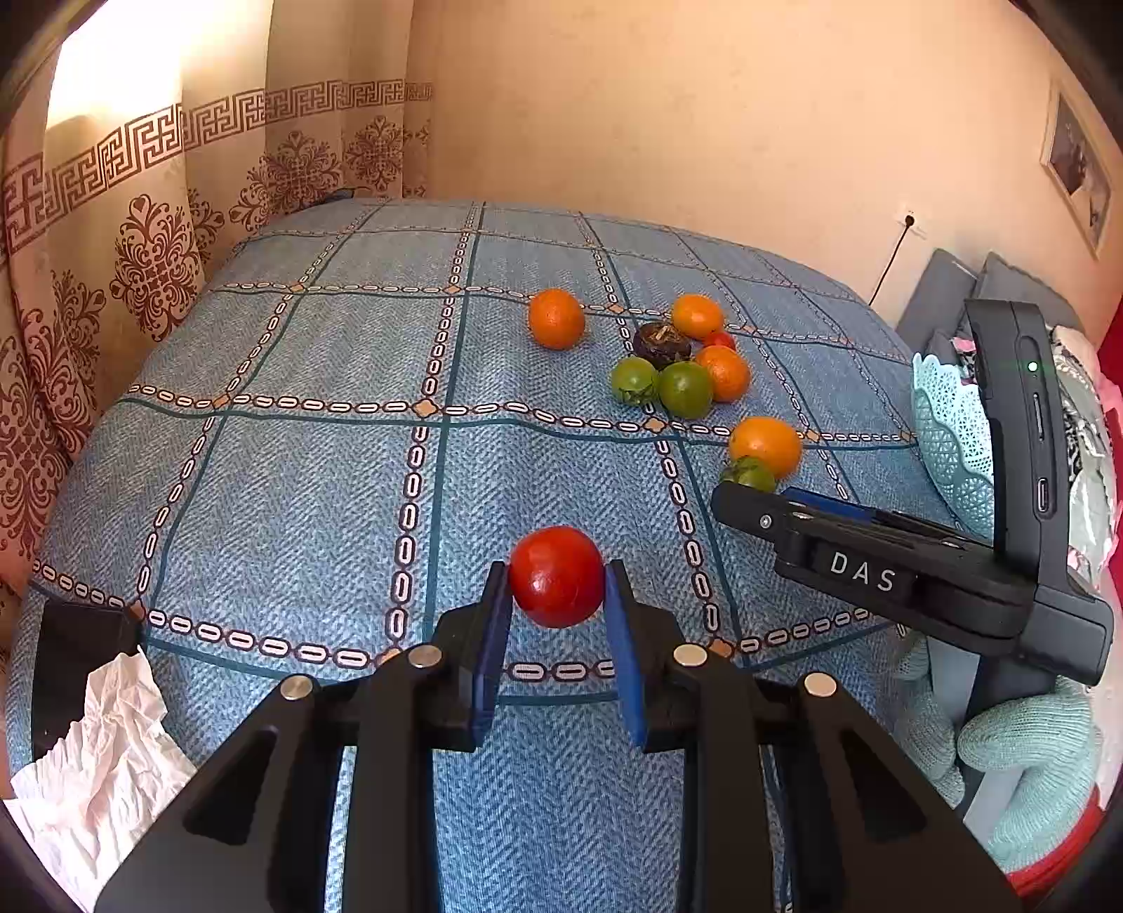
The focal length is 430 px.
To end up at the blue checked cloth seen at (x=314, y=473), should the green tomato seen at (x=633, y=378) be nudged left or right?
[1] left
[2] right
1
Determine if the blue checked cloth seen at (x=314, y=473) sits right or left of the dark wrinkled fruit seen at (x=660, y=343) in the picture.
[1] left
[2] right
1
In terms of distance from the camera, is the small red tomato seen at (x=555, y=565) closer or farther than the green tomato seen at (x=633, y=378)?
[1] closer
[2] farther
1
